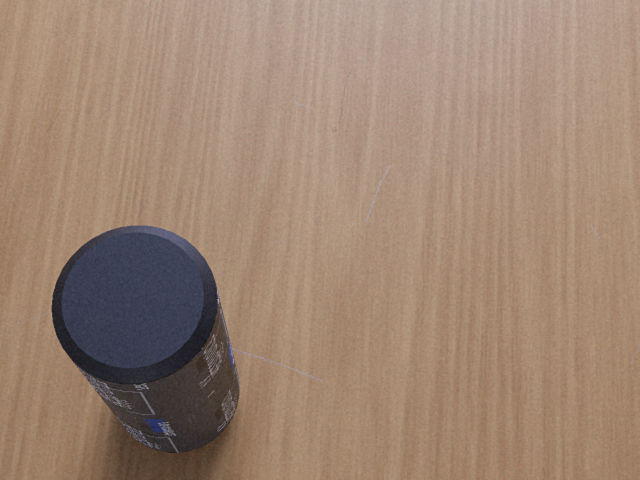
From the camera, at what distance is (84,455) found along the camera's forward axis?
48.0 centimetres

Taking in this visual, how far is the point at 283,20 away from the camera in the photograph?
0.55 meters

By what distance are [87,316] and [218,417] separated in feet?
0.35

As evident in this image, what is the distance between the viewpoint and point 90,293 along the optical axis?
36.4cm

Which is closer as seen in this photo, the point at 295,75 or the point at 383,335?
the point at 383,335

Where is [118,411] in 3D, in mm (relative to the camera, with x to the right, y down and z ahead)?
(-73, 62, 413)

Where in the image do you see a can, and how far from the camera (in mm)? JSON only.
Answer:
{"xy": [149, 335], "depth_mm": 360}

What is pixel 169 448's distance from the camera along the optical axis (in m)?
0.47

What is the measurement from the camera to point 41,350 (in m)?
0.49

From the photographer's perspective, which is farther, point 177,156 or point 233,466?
point 177,156

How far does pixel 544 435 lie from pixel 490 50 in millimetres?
185

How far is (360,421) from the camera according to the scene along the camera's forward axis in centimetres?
48.6

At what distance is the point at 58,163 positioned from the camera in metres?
0.53

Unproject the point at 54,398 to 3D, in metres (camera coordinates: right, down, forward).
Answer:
(-0.113, 0.067, 0.488)

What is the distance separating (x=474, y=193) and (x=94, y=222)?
0.17 m

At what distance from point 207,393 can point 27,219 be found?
15.4 cm

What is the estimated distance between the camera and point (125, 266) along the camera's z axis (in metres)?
0.37

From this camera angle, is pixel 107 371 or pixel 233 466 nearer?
pixel 107 371
